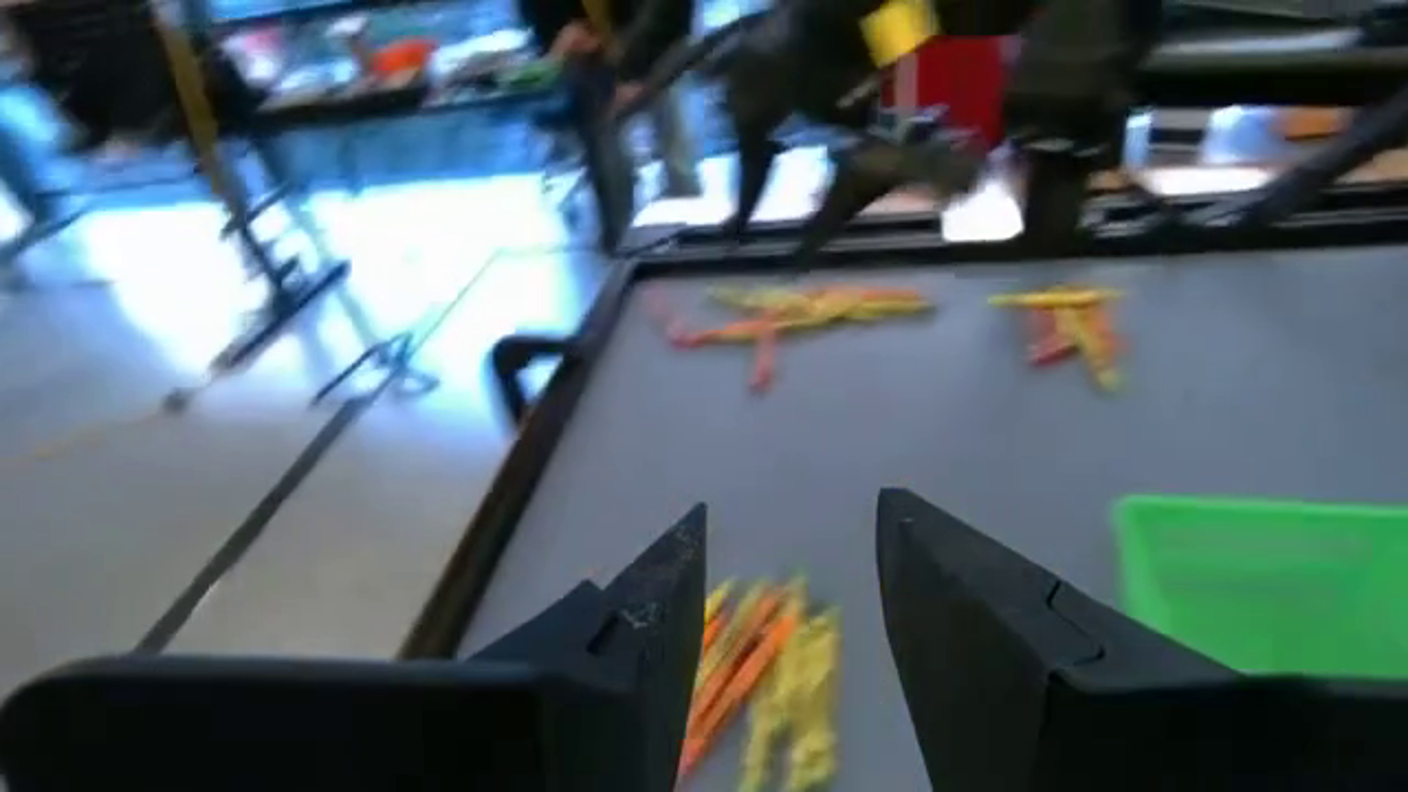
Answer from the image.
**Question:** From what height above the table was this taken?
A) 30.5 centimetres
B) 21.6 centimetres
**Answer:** A

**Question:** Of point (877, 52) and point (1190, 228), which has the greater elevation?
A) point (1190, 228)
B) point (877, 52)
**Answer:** B

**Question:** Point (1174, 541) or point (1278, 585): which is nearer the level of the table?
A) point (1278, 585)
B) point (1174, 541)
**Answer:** A

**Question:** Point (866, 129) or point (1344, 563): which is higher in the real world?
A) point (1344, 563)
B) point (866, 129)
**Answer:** B

